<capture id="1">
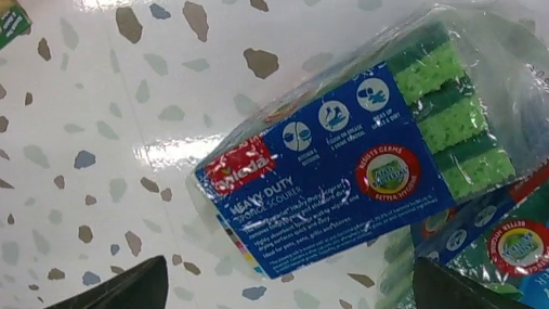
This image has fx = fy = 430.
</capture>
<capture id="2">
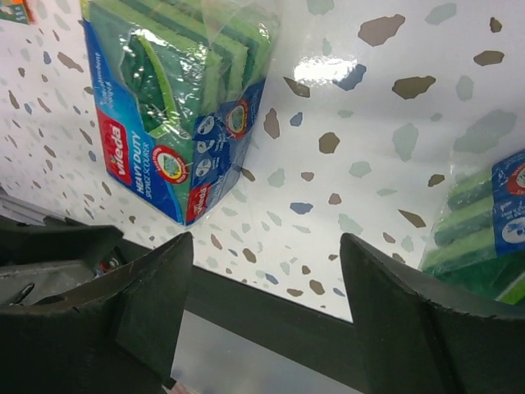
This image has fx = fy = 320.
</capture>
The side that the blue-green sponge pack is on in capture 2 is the left.
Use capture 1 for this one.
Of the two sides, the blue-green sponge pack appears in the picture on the right.
